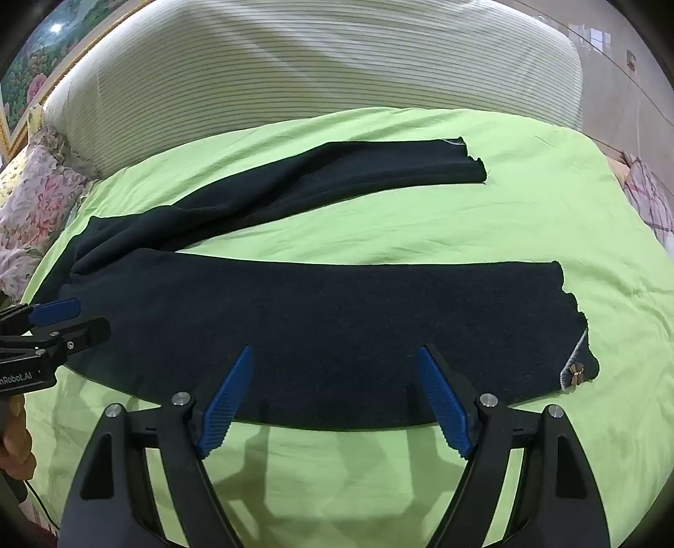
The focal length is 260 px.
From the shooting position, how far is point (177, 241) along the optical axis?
27.7cm

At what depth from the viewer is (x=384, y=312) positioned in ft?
0.612

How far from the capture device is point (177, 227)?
27.5cm

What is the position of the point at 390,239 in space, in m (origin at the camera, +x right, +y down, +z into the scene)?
(0.051, -0.040, 0.245)

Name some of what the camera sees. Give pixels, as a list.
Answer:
- small ornament [575,372]

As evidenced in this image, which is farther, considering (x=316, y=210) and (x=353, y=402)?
(x=316, y=210)

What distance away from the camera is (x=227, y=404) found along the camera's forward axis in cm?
8.3

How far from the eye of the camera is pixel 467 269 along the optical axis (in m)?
0.195

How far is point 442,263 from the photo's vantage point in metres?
0.217

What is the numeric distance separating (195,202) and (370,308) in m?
0.264

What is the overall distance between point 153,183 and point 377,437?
489 millimetres

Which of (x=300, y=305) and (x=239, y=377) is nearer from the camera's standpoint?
(x=239, y=377)

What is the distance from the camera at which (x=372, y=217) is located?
267mm

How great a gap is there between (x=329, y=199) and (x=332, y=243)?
0.210 feet

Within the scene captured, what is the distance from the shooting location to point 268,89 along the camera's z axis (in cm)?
32.8

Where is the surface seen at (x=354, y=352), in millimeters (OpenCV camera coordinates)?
(12, 48, 174)

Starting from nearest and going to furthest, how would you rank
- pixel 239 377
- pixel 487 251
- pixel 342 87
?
pixel 239 377
pixel 487 251
pixel 342 87

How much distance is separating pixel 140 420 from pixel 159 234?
10.90 inches
